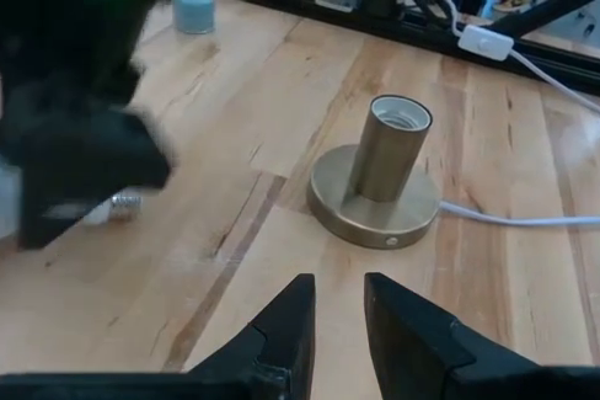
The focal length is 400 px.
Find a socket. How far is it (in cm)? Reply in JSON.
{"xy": [380, 172], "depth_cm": 26.3}
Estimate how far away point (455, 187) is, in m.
0.33
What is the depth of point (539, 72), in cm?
47.5
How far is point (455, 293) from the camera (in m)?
0.26
